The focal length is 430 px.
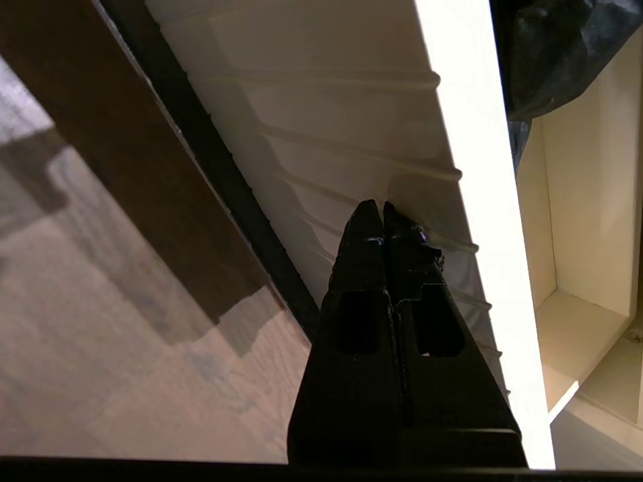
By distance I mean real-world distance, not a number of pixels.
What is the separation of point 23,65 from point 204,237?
235mm

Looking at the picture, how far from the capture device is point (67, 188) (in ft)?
1.40

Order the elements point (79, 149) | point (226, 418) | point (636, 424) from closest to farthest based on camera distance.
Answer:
point (636, 424) < point (79, 149) < point (226, 418)

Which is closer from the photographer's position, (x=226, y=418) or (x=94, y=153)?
(x=94, y=153)

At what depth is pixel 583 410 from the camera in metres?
0.34

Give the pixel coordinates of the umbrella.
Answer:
[552,53]

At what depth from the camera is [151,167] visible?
0.46 metres

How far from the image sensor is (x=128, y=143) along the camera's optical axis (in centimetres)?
44.3

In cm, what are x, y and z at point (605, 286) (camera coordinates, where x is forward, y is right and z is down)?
(36.0, 24.6, 4.0)

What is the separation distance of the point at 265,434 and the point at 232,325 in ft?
0.69

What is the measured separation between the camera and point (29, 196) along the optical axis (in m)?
0.41

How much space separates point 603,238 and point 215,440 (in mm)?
552

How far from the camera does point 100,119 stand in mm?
424

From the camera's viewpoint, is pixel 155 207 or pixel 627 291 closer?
pixel 627 291

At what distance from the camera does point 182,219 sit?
1.632 ft

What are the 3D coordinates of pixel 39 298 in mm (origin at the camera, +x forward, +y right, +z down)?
(439, -282, 58)

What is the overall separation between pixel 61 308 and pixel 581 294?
51.3 cm

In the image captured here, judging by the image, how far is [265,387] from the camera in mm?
640
